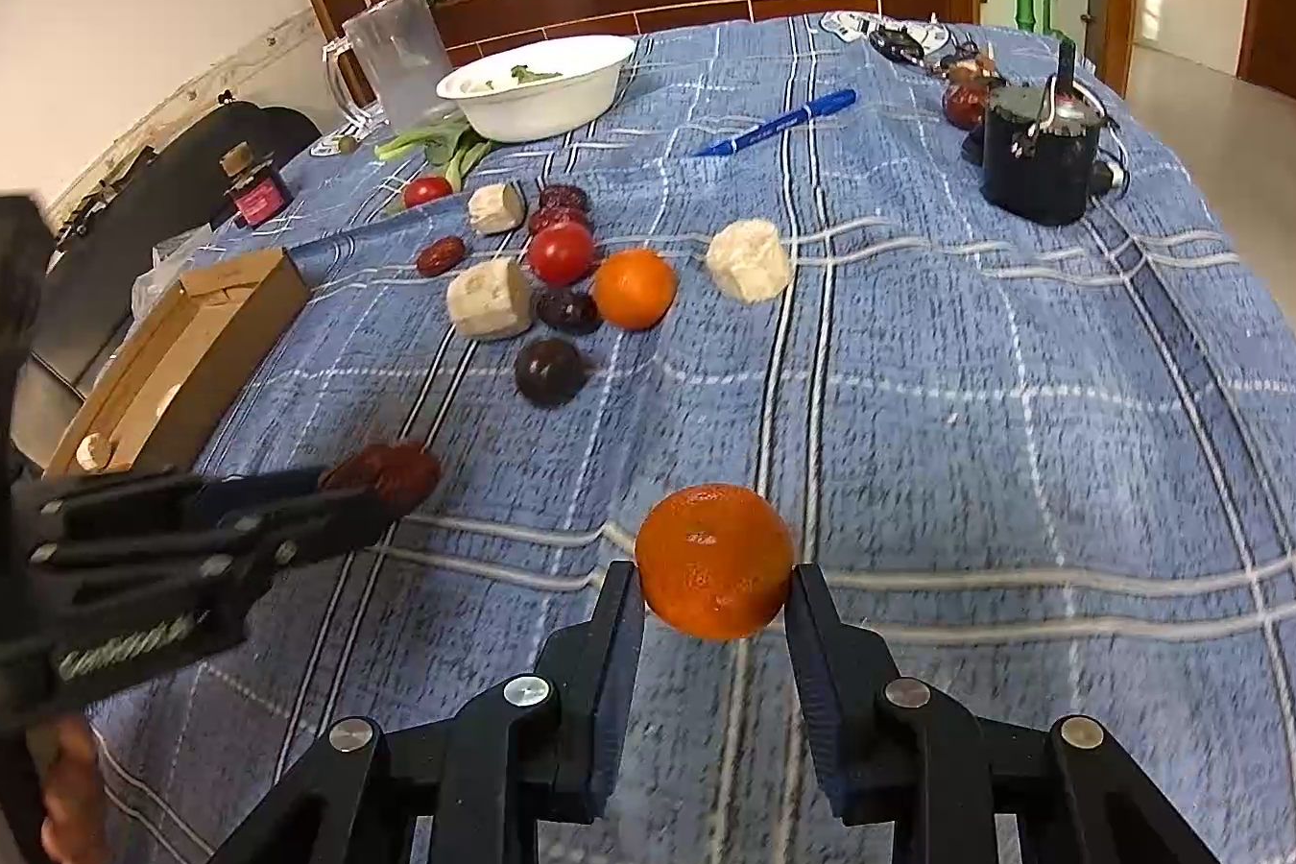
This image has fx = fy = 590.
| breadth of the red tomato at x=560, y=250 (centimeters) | 3.0 |
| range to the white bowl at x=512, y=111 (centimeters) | 34.8 |
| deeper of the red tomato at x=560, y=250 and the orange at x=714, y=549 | red tomato |
